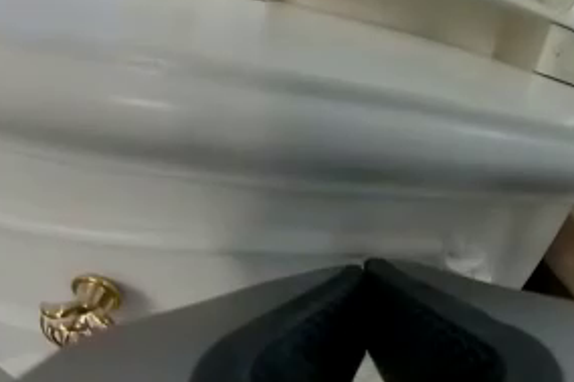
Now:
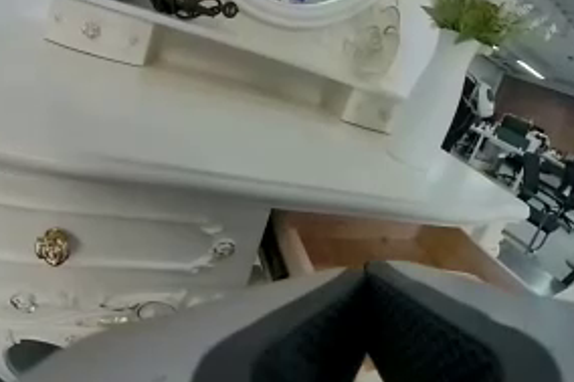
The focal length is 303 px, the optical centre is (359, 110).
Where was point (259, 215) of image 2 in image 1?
[550, 216]
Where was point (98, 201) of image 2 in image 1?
[190, 210]
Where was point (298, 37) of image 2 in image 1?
out of view
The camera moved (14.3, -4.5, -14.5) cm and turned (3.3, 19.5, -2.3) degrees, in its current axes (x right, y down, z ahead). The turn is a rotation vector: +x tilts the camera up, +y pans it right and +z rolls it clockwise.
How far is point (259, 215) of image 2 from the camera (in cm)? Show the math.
Match in image 1: (550, 216)
Lens distortion: too large to triangulate
Depth ≈ 29.3 cm
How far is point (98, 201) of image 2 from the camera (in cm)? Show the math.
Match in image 1: (190, 210)
Lens distortion: too large to triangulate
Depth ≈ 20.2 cm
